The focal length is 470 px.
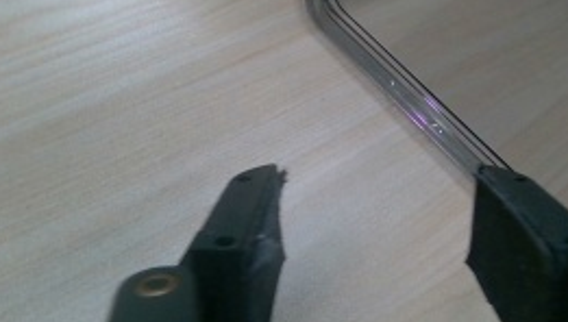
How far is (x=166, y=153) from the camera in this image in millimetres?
153

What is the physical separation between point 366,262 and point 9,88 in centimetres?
12.4

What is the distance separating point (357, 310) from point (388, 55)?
108 mm

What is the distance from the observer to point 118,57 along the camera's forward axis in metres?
0.170

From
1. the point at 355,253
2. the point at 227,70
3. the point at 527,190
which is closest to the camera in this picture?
the point at 527,190

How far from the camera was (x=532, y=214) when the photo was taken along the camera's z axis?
7.5cm

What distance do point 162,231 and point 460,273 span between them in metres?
0.093

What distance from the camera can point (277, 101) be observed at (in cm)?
17.2

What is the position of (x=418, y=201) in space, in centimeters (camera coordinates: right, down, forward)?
(4.7, 1.4, 15.9)

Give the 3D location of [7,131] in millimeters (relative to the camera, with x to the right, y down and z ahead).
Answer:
(-82, -9, 148)

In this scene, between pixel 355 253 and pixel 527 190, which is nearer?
pixel 527 190

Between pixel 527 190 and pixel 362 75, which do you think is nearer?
pixel 527 190

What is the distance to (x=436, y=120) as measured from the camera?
18.0cm

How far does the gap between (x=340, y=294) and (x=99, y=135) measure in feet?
0.292

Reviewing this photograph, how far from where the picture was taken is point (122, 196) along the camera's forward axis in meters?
0.143

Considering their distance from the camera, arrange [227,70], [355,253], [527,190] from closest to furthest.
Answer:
[527,190]
[355,253]
[227,70]

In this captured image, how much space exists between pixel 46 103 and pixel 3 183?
3.0 centimetres

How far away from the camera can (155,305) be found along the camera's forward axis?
0.066 metres

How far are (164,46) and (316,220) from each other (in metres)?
0.085

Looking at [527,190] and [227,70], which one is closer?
[527,190]

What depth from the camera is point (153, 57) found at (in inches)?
6.80

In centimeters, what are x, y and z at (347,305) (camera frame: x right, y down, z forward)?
(1.9, 4.2, 13.5)

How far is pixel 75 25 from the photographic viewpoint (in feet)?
0.573
